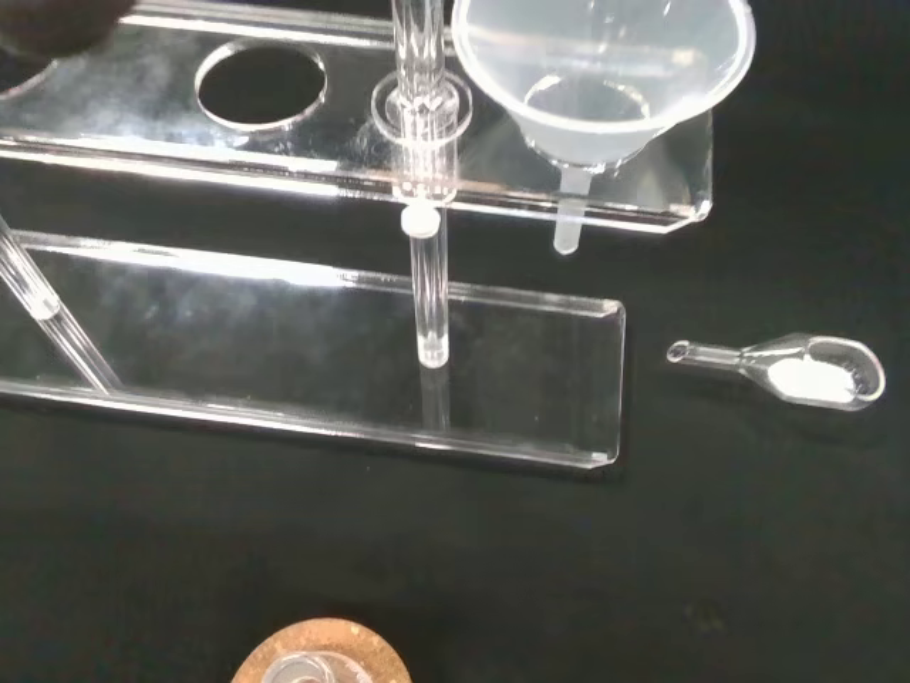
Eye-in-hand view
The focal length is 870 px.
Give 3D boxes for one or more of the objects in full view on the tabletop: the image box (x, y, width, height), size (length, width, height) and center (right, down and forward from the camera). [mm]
- glass weighing scoop: [667, 333, 219, 78], [104, 32, 18], [165, 14, 448] mm

